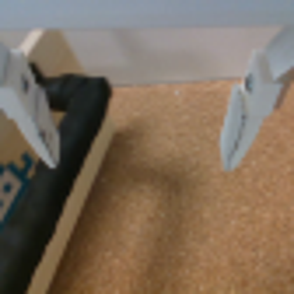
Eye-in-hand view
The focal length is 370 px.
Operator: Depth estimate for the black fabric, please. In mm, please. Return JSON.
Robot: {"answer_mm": 238}
